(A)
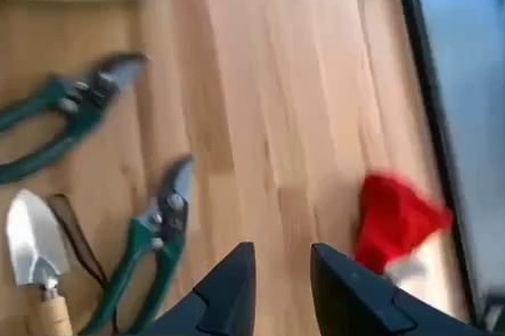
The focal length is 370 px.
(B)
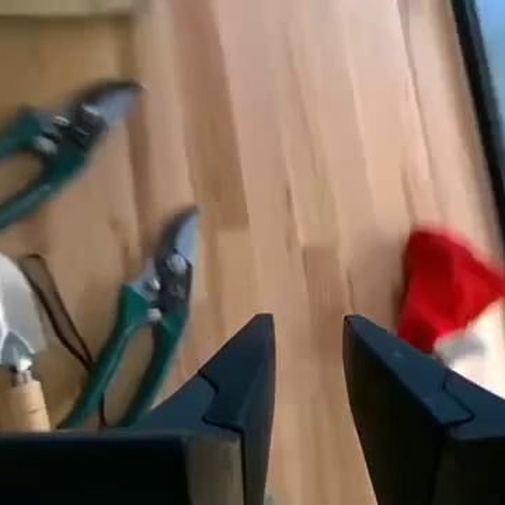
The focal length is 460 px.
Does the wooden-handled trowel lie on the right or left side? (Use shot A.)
Left.
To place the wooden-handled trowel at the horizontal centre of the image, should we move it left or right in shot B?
Right.
